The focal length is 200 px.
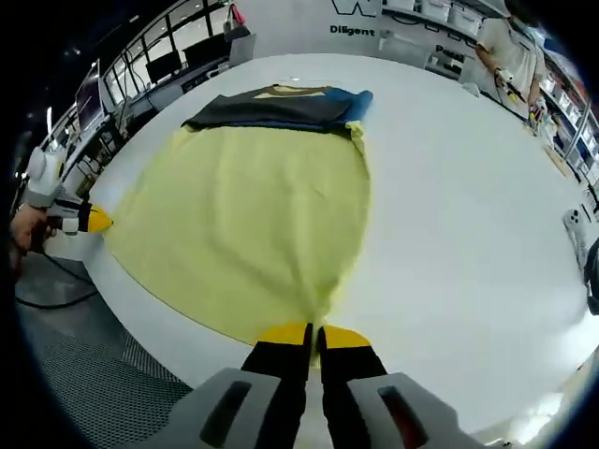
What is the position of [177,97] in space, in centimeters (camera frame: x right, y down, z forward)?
(-141.5, -145.1, 134.0)

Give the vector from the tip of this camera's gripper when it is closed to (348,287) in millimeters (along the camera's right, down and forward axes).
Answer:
(14, -19, 2)

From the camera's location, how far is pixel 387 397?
0.155 feet

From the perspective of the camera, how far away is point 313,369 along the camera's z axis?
0.102 meters

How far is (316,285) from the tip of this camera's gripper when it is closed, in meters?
0.022

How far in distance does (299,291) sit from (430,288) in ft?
0.317

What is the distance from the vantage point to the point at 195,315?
123 millimetres

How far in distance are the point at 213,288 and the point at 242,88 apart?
1.614 ft

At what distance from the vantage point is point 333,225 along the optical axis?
0.155m

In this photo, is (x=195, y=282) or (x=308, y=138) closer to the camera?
(x=195, y=282)

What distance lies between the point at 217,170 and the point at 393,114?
276 mm

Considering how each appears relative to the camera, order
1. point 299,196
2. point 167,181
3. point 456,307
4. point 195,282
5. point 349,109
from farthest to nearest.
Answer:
point 349,109 → point 167,181 → point 299,196 → point 195,282 → point 456,307

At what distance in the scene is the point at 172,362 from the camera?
4.03 inches

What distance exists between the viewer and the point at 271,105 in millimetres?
260

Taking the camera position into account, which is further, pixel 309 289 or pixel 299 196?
pixel 299 196

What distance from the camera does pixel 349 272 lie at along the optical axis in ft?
0.441

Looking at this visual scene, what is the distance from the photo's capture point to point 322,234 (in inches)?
5.97

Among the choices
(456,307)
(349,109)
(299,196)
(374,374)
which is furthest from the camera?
(349,109)

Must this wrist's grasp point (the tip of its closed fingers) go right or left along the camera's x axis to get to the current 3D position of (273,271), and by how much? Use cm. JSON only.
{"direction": "left", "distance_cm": 3.8}

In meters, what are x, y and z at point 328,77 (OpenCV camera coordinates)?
(0.042, -0.394, 0.376)

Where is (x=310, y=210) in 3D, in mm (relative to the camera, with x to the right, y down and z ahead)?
(-1, -21, 164)

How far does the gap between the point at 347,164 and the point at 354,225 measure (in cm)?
7.5

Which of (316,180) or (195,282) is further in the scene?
(316,180)

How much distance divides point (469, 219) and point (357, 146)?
14.3 cm

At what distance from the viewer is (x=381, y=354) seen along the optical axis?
4.14 inches

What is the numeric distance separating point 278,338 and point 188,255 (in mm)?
115

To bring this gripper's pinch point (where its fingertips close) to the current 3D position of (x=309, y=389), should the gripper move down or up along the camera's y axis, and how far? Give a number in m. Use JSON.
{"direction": "down", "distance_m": 0.042}
